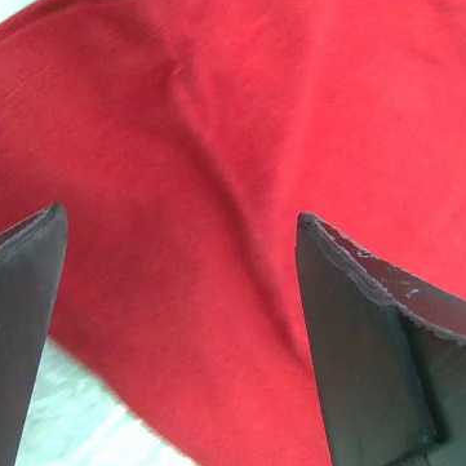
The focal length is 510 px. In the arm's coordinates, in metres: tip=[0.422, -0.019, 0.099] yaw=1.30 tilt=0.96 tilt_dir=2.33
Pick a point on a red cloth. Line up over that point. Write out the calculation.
Red cloth: at (283, 56)
Spot straight below the gripper: (79, 188)
Gap right in the image ~ 0.107 m
Gap up in the image ~ 0.061 m
Image right, in the arm's axes = (cos(yaw), sin(yaw)) = (cos(1.30), sin(1.30)) = (0.267, 0.964)
Image up, in the arm's axes = (-sin(yaw), cos(yaw)) = (-0.964, 0.267)
Move = gap right * image right + gap up * image up = 0.107 * (0.267, 0.964) + 0.061 * (-0.964, 0.267) = (-0.030, 0.119) m
Target = tip + move = (0.422, -0.019) + (-0.030, 0.119) = (0.392, 0.100) m
Length of the move = sqrt((-0.030)**2 + 0.119**2) = 0.123 m
Lined up before moving (within 0.02 m)? 0.123 >= 0.02, so no
